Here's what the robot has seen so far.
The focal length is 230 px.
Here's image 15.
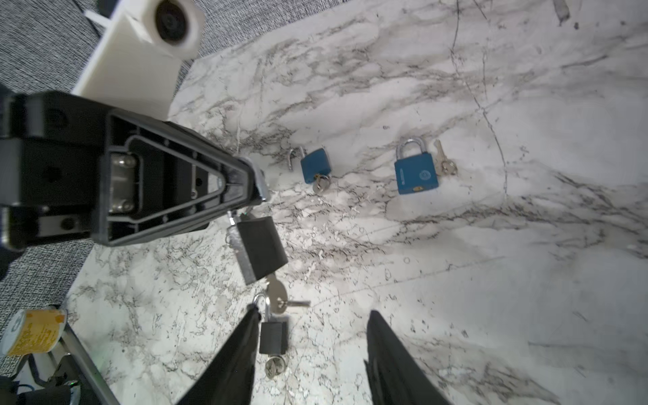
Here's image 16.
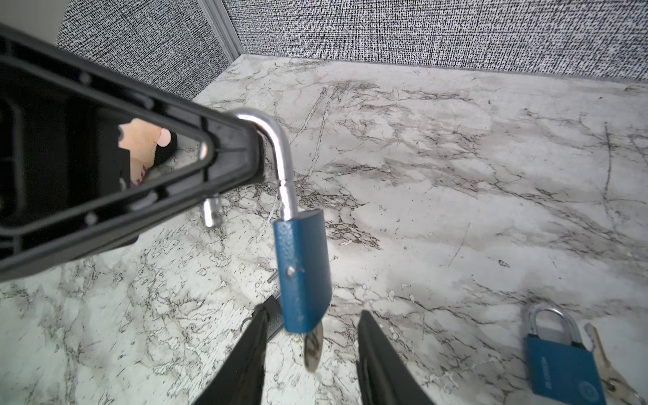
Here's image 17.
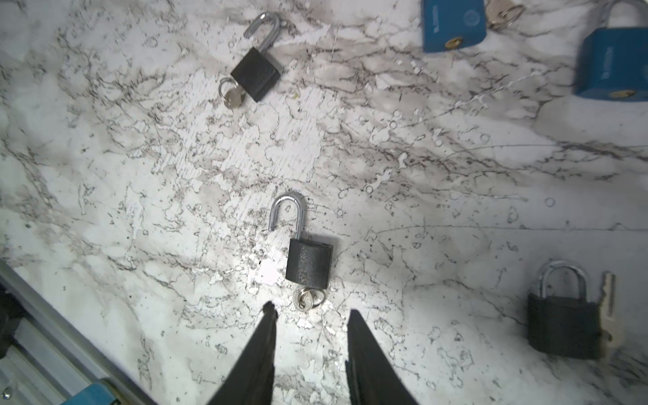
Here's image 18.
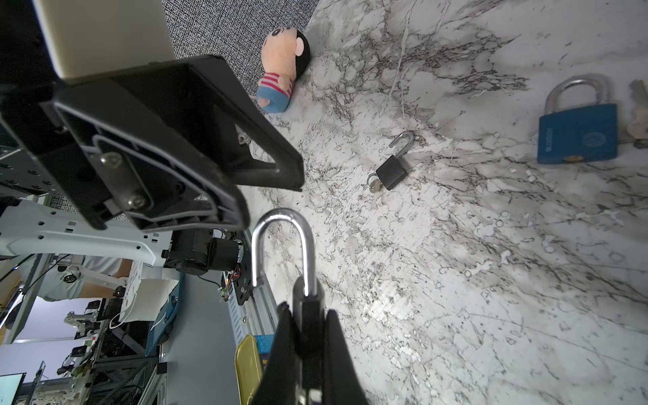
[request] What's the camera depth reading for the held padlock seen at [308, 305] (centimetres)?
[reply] Approximately 8.1 cm
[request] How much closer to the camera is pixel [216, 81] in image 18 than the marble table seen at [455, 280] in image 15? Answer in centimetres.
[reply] 8.4 cm
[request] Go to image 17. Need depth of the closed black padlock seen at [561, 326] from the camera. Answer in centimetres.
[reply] Approximately 12.8 cm
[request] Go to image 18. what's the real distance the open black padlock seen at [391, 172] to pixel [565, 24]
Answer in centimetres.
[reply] Approximately 18.0 cm
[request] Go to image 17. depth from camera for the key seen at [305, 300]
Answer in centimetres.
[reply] Approximately 16.2 cm
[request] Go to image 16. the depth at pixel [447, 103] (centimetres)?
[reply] Approximately 33.7 cm
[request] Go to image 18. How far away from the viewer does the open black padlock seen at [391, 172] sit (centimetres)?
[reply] Approximately 26.5 cm
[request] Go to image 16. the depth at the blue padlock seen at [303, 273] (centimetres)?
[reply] Approximately 7.2 cm
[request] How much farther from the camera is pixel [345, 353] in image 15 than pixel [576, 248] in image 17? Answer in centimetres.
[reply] 7.2 cm
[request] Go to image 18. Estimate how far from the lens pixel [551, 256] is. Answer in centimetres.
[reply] Approximately 16.1 cm
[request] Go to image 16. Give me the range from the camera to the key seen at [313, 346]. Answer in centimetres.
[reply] Approximately 8.5 cm
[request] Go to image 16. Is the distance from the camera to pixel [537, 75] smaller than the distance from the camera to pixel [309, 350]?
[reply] No
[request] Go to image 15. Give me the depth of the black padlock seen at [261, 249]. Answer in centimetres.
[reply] Approximately 11.6 cm
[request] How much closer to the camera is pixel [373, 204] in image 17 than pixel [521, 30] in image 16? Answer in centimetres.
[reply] 16.6 cm
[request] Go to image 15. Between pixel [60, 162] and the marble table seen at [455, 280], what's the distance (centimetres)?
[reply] Approximately 26.6 cm
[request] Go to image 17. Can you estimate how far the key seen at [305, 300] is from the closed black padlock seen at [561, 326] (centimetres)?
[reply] Approximately 15.0 cm
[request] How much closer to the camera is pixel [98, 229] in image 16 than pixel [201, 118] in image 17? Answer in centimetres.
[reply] 13.4 cm
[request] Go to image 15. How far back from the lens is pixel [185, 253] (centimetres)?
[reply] Approximately 37.5 cm
